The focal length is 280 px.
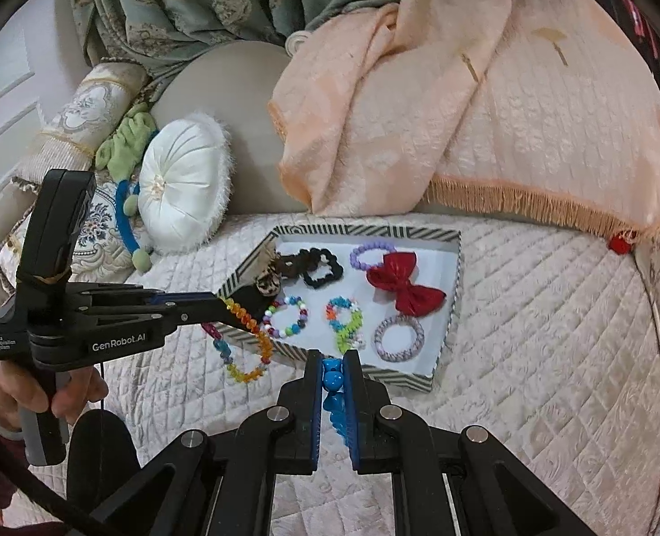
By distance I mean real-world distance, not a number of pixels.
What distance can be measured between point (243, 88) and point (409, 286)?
0.593 m

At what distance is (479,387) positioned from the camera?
0.730 ft

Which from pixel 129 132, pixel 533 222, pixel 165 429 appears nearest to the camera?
pixel 165 429

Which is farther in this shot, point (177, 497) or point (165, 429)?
point (165, 429)

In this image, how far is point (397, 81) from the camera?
38.3cm

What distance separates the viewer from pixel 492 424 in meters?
0.188

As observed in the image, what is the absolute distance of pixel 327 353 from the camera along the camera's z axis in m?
0.305

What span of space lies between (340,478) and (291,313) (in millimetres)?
227

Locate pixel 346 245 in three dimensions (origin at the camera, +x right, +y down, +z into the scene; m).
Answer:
(0.027, -0.037, 0.454)

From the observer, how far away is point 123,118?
2.297 ft

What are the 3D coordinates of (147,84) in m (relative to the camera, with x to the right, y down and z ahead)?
(-0.674, -0.710, 0.707)

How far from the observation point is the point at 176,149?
22.31 inches

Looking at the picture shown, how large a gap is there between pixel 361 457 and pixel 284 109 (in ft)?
1.995

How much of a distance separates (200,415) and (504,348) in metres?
0.356

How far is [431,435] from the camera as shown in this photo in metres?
0.061

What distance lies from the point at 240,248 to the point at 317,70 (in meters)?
0.400

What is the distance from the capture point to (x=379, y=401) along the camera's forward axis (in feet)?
0.270

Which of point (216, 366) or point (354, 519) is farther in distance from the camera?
point (216, 366)

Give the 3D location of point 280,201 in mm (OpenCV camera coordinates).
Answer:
(-124, -168, 676)

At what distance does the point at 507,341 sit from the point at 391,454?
257 mm

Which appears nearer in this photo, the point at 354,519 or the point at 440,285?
the point at 354,519

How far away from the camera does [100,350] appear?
0.318 feet

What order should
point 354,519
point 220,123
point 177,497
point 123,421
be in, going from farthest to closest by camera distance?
point 220,123 → point 123,421 → point 354,519 → point 177,497
